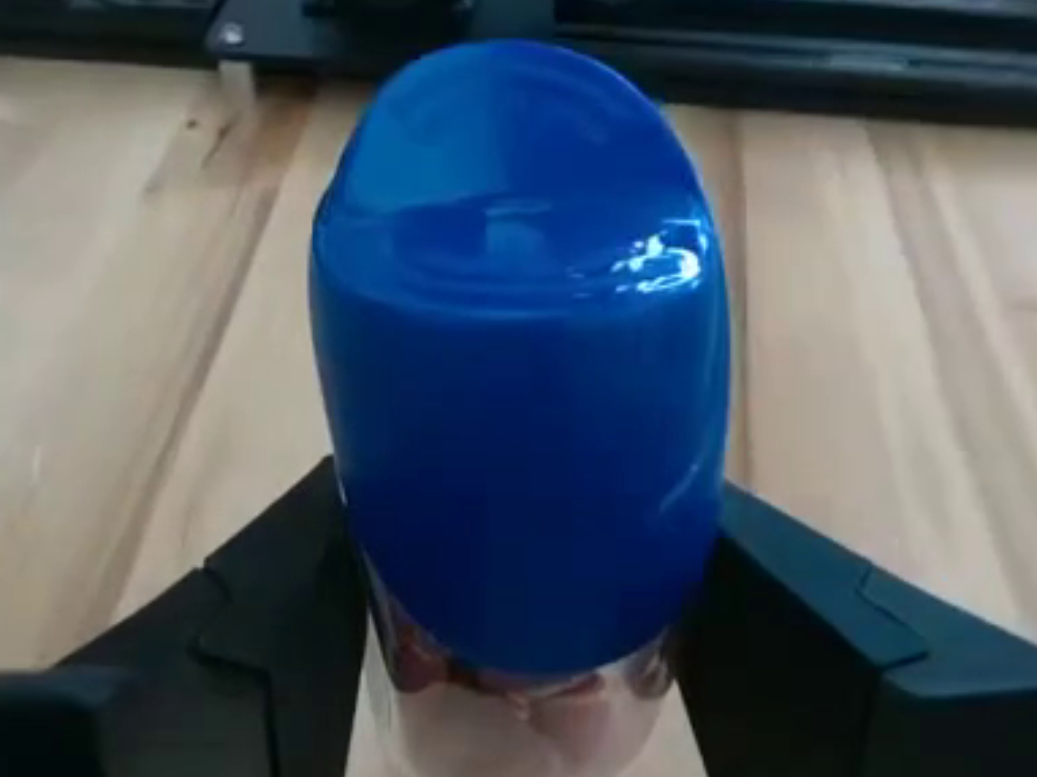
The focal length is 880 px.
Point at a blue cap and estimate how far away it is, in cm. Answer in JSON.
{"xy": [525, 330], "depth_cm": 6.6}
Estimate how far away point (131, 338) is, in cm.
25.6
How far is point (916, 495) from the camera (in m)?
0.22
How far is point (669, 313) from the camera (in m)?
0.07
